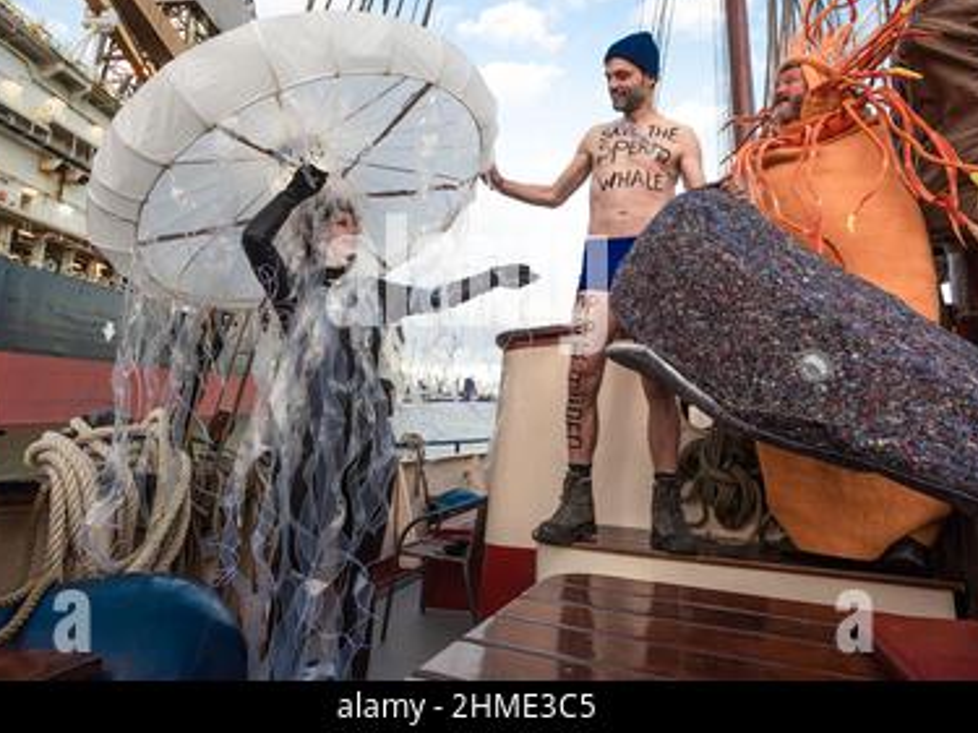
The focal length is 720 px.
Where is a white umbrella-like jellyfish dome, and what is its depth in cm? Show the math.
Position in the image: (314, 369)
Edges: (251, 671), (303, 14)
Apparent size = sqrt((303 - 251)**2 + (671 - 14)**2) = 659 px
Real size ~ 227.5 cm
Distance from the camera = focal length * real size / apparent size = 720 * 227.5 / 659 = 248.6 cm
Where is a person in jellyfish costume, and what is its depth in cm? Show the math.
Position in the image: (322, 431)
Edges: (296, 676), (342, 181)
Apparent size = sqrt((342 - 296)**2 + (676 - 181)**2) = 497 px
Real size ~ 169.8 cm
Distance from the camera = focal length * real size / apparent size = 720 * 169.8 / 497 = 246.0 cm
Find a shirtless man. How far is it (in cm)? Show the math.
Position in the image: (614, 225)
Edges: (593, 533), (629, 37)
Apparent size = sqrt((629 - 593)**2 + (533 - 37)**2) = 497 px
Real size ~ 178.8 cm
Distance from the camera = focal length * real size / apparent size = 720 * 178.8 / 497 = 259.0 cm
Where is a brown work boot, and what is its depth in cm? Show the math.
Position in the image: (671, 517)
Edges: (663, 476), (676, 551)
Apparent size = sqrt((676 - 663)**2 + (551 - 476)**2) = 76 px
Real size ~ 23.8 cm
Distance from the camera = focal length * real size / apparent size = 720 * 23.8 / 76 = 225.5 cm
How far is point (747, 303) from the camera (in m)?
1.849
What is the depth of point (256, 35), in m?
2.194
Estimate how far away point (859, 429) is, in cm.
167.2
